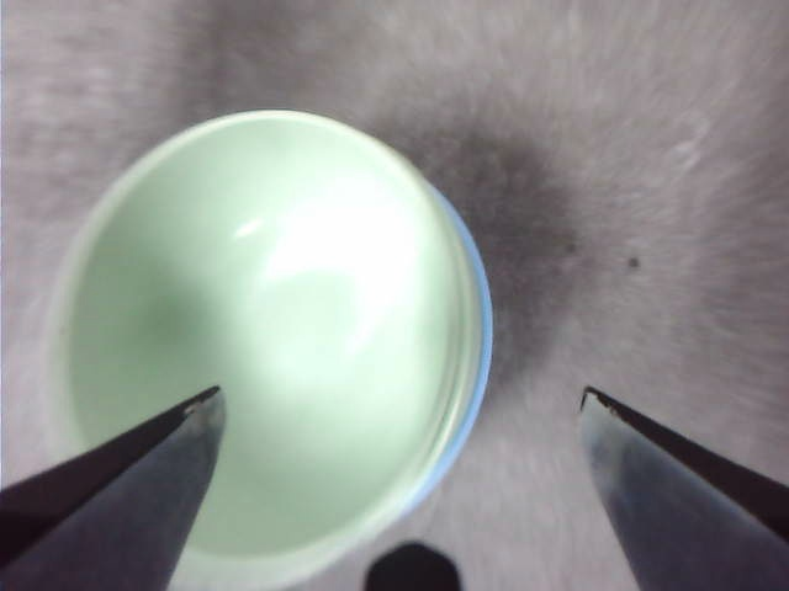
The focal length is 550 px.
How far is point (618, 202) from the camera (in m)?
0.22
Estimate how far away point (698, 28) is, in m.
0.22
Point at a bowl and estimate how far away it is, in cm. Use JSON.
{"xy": [343, 384], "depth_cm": 19.9}
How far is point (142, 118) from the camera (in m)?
0.32
